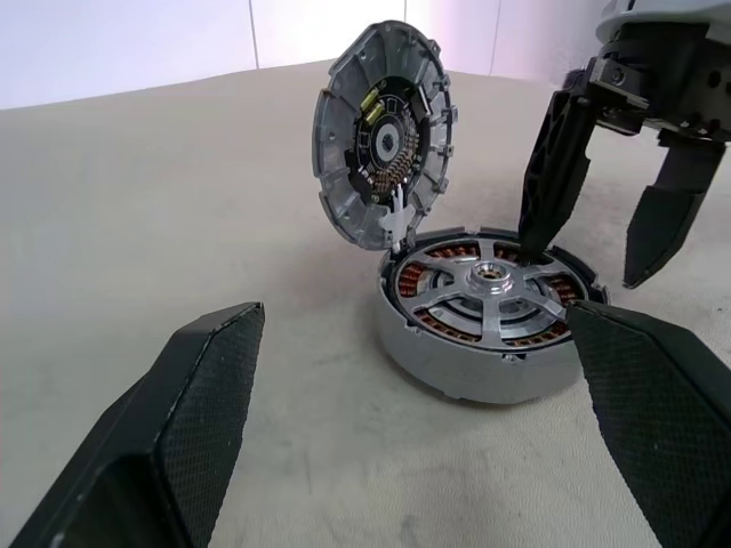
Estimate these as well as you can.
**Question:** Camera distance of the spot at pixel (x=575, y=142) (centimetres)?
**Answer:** 17.6 cm or so.

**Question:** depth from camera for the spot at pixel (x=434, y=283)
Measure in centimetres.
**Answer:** The camera is 19.0 cm from the spot at pixel (x=434, y=283).

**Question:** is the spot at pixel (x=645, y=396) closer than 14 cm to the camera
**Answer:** yes

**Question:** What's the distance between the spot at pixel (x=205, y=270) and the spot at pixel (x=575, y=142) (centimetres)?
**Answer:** I get 18.8 cm.

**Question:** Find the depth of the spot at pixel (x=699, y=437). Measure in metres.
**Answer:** It's roughly 0.062 m from the lens.

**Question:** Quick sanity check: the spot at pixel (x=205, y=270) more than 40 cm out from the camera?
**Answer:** no

